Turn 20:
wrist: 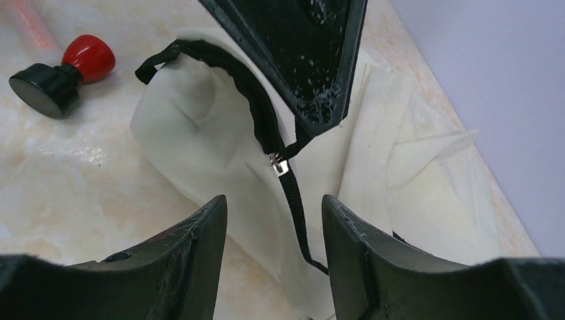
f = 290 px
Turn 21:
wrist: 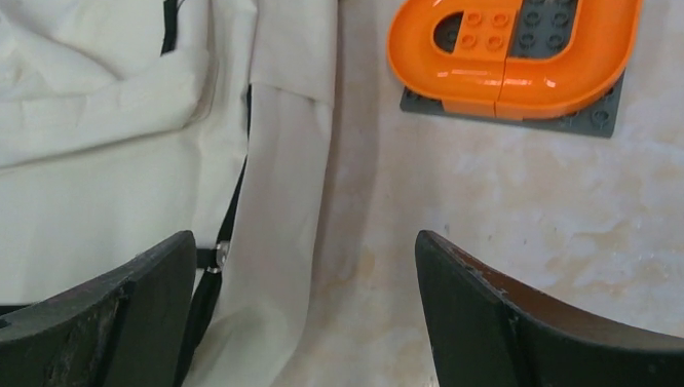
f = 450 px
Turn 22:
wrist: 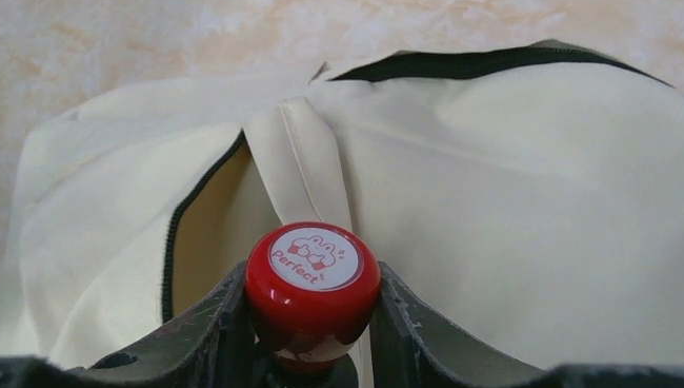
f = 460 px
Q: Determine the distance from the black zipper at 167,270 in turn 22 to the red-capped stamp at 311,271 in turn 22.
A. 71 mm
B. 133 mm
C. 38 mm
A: A.
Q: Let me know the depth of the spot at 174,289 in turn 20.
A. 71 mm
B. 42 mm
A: A.
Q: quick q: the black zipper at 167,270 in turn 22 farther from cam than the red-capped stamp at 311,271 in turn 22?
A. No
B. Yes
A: B.
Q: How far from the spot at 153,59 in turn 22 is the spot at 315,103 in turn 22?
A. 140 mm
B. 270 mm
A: B.
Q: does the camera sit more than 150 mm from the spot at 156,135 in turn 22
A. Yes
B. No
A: A.
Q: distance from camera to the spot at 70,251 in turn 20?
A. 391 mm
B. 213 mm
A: B.
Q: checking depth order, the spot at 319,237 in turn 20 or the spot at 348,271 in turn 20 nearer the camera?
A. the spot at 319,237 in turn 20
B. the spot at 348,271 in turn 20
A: B.
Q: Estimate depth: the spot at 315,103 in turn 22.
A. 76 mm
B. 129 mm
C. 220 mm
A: C.
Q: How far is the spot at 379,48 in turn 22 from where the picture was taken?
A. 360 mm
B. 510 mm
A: A.
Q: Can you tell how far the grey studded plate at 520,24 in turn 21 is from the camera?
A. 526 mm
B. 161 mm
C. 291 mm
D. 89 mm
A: C.
